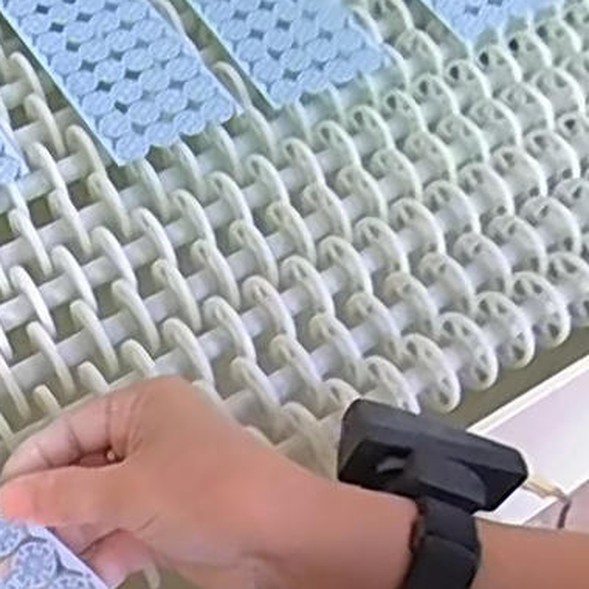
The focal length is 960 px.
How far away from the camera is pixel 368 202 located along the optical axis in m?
0.535

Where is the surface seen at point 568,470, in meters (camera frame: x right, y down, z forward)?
(0.301, 0.195, 1.071)

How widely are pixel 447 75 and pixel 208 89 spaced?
0.147 meters

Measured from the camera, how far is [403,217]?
528 mm

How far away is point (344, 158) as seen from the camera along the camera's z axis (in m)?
0.549

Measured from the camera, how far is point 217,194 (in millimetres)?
530

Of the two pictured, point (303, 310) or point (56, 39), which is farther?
point (56, 39)

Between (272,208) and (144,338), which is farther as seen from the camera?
(272,208)

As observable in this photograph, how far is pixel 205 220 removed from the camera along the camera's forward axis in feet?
1.651

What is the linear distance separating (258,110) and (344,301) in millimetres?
126

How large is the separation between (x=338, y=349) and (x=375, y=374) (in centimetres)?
2.2

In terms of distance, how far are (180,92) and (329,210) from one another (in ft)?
0.364

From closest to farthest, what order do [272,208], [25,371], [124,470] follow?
[124,470], [25,371], [272,208]

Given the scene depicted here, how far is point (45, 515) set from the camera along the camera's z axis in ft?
1.143

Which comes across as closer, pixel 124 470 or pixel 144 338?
pixel 124 470

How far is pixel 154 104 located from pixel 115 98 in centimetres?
2.3

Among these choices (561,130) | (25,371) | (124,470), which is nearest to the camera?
(124,470)

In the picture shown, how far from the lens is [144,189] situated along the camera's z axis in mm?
529

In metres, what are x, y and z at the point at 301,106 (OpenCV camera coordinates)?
(0.003, -0.107, 0.560)

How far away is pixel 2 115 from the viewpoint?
539 mm

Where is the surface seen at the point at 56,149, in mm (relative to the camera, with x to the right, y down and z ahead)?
(-135, -82, 544)

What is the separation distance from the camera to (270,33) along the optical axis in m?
0.588

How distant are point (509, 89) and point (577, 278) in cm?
14.4
